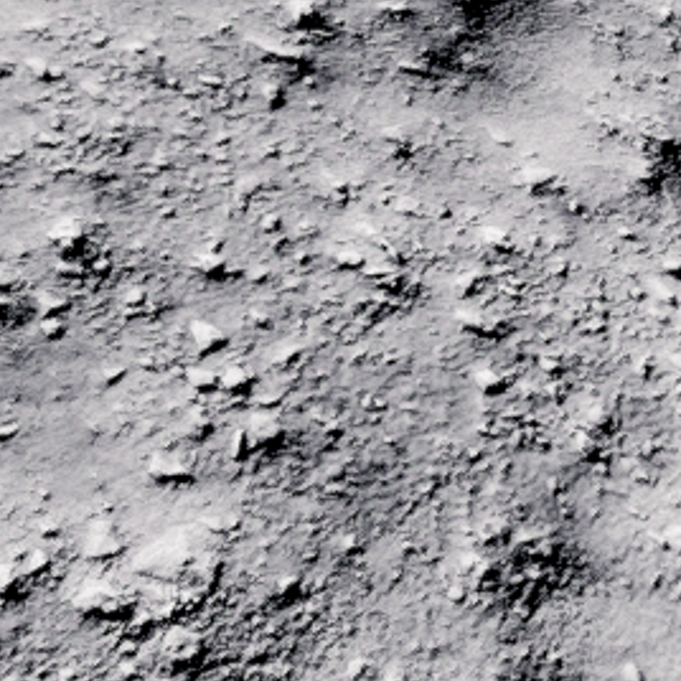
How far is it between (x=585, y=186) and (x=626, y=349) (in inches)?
26.5

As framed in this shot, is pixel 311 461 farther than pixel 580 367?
No

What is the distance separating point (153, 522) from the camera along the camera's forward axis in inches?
64.7

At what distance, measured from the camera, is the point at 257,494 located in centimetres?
176

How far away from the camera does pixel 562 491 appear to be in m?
2.01

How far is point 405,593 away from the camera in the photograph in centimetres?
171

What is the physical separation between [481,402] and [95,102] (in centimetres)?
133

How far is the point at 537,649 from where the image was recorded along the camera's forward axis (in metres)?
1.71

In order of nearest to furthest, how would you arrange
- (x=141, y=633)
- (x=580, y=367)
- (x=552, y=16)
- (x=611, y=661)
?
(x=141, y=633)
(x=611, y=661)
(x=580, y=367)
(x=552, y=16)

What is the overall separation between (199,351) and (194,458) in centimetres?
29

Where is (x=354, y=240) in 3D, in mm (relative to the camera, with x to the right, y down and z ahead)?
(38, -260, 2333)

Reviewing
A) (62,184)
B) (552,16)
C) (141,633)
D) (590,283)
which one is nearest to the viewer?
(141,633)

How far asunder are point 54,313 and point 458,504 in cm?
103

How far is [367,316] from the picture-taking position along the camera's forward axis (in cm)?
218

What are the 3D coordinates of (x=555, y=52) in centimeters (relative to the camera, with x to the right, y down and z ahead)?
(81, -105, 328)

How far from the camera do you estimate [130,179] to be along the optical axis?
221cm

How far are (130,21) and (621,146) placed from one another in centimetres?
170

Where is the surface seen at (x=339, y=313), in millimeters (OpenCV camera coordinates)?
(-4, -54, 2150)

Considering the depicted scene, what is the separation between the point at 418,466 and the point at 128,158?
44.2 inches

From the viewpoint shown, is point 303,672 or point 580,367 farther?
point 580,367

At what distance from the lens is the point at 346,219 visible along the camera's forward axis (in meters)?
2.37

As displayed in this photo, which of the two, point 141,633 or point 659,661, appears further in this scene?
point 659,661

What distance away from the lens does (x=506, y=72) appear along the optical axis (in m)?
3.09
